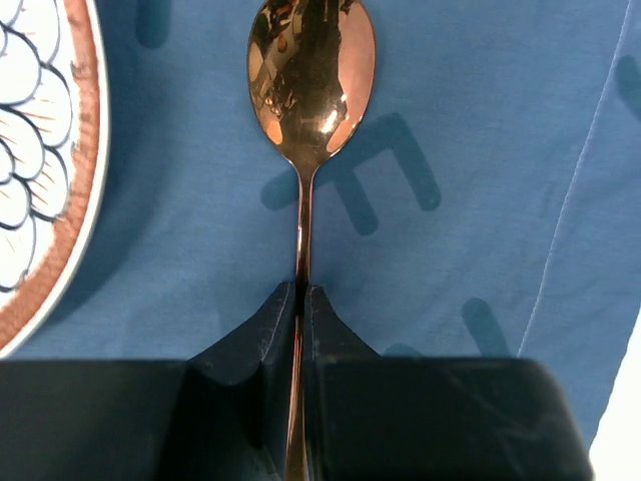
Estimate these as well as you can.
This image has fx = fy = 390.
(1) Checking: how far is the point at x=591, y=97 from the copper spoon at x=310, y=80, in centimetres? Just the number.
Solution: 9.9
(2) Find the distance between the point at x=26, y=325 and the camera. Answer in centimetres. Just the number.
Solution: 11.1
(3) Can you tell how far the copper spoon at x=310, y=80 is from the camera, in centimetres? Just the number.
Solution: 11.8
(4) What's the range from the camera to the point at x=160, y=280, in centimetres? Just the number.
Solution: 13.9
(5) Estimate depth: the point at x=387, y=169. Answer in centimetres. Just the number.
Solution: 13.6
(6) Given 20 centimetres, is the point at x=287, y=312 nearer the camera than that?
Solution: yes
